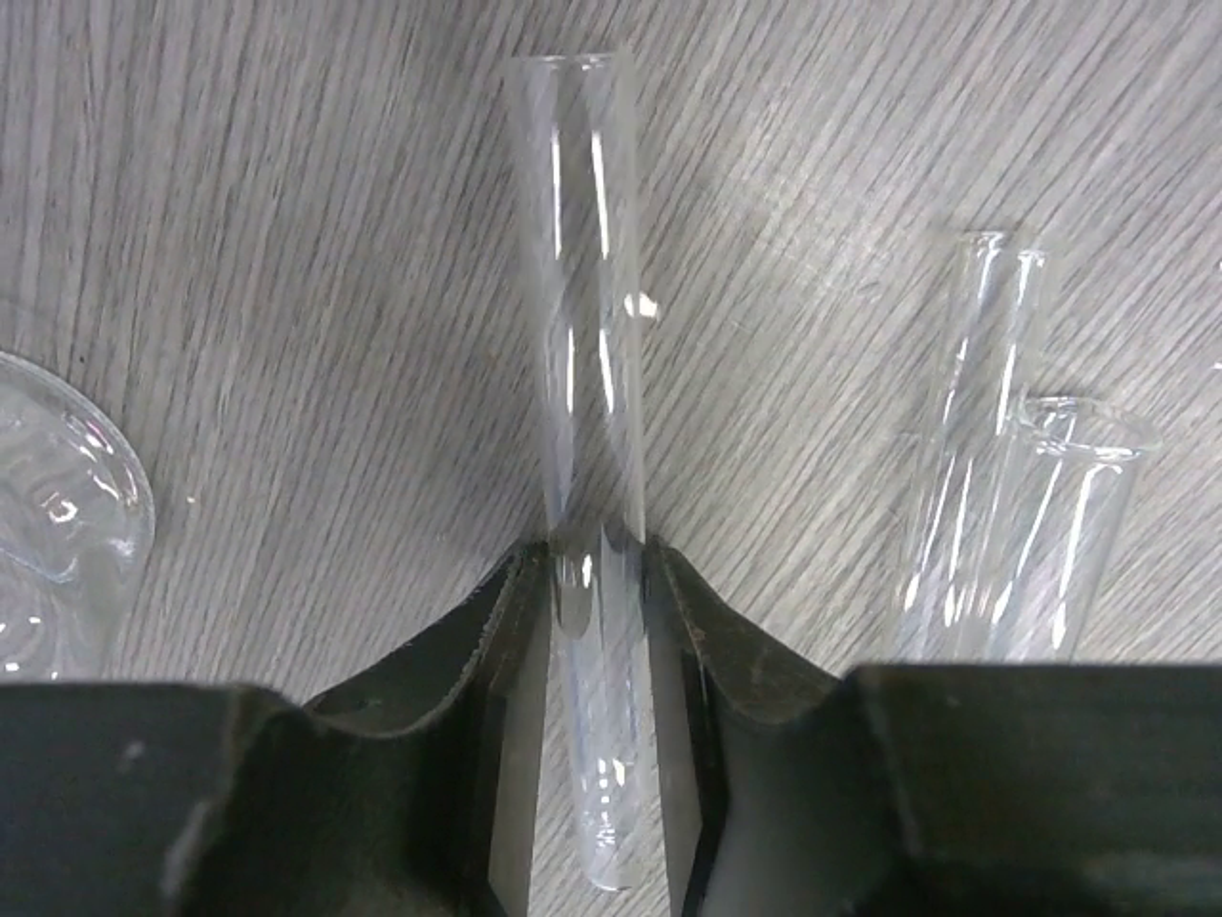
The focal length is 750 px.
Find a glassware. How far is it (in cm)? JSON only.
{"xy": [569, 104], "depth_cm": 11.2}
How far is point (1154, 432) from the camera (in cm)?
13.8
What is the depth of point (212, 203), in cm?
12.0
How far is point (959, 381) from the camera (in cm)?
13.4
